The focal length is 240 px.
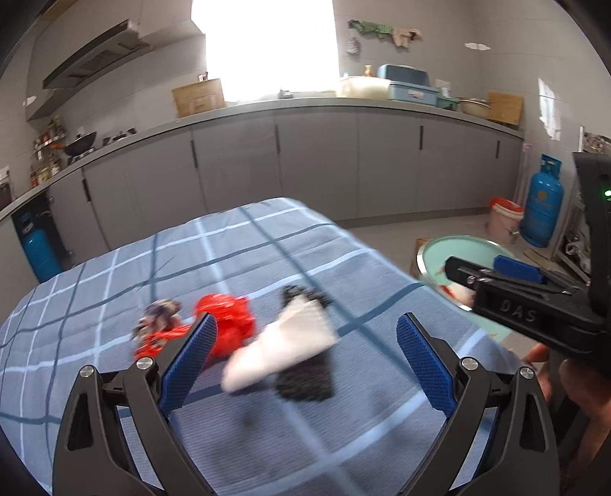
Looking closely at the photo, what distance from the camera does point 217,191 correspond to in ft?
3.81

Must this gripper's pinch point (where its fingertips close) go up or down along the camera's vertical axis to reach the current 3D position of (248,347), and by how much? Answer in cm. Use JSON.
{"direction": "down", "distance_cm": 4.8}

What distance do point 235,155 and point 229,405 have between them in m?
1.14

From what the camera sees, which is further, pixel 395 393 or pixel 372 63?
pixel 372 63

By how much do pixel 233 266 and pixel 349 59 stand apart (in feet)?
5.83

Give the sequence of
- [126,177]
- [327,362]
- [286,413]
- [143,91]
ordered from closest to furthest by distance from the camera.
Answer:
[286,413], [327,362], [126,177], [143,91]

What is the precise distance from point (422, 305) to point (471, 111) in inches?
69.83

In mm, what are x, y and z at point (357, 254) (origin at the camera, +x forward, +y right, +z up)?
(343, 75, -6)

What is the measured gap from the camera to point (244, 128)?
1013 millimetres

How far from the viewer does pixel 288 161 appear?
45.02 inches

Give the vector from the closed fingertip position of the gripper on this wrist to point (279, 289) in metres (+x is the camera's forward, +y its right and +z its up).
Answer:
(0.163, -0.033, -0.013)

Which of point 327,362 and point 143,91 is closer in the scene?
point 327,362

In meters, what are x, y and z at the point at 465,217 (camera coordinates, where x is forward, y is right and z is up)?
(1.486, 1.215, 0.252)

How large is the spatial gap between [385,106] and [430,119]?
0.32 metres

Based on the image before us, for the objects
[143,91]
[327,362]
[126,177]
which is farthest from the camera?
[143,91]

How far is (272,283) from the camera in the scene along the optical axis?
0.30m

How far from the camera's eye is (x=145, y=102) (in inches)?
46.82

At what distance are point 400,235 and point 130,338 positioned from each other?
138.6cm

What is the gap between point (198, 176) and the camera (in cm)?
109.6

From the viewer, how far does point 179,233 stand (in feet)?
1.43

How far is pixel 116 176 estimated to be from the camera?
0.97 m

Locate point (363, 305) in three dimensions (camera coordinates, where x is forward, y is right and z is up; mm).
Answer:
(258, 65, -63)

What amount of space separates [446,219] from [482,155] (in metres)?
0.58

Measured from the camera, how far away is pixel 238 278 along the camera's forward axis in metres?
0.32

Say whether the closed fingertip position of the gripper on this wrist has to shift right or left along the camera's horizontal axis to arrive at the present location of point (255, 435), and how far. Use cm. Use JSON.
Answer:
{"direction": "left", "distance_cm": 4.0}

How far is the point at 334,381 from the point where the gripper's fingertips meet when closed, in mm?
98
